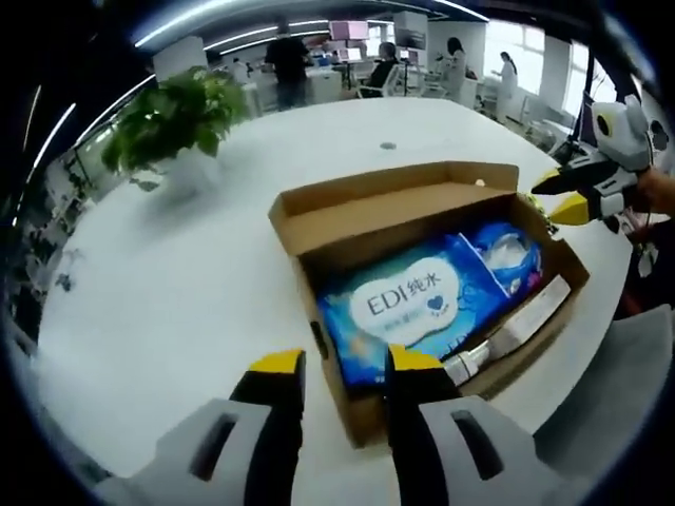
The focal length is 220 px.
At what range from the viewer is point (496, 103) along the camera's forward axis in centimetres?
298.4

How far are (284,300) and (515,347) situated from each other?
0.251 metres

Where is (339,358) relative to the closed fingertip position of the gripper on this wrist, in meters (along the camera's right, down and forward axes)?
(-0.003, 0.041, 0.049)

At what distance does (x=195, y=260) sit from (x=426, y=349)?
1.135ft

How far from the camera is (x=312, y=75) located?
217.5 centimetres

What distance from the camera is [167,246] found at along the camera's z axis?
331mm

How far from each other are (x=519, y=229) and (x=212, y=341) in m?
0.420

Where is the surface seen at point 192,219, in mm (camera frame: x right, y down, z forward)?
(-311, -64, 372)

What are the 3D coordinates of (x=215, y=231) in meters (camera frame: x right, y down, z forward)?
(-0.227, -0.035, 0.342)

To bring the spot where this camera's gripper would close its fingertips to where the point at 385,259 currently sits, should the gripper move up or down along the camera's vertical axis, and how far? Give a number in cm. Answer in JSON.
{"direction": "up", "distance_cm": 4.2}

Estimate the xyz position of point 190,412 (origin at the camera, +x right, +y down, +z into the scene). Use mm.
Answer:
(-179, 186, 157)

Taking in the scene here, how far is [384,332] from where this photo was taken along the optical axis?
0.605 feet

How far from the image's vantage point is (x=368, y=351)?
17.8 cm

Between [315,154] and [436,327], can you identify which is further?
[315,154]

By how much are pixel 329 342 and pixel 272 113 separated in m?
3.121

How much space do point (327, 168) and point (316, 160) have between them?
46 millimetres

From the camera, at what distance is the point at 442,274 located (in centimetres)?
20.7

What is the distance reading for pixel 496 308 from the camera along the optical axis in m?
0.178

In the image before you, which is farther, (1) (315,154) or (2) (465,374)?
(1) (315,154)

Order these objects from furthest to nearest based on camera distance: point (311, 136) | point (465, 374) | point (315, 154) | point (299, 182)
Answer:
point (311, 136) > point (315, 154) > point (299, 182) > point (465, 374)

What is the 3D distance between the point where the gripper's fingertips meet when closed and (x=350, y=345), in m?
0.066

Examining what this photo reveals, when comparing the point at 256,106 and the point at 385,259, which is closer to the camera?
the point at 385,259

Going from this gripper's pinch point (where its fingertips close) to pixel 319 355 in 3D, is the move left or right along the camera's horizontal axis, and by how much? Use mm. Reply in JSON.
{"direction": "left", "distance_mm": 25}

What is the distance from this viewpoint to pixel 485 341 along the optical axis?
17.5 centimetres

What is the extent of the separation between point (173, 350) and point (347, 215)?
0.291 meters

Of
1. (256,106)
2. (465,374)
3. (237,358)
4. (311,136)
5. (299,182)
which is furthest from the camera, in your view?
(256,106)

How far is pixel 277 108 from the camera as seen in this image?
2.374 m
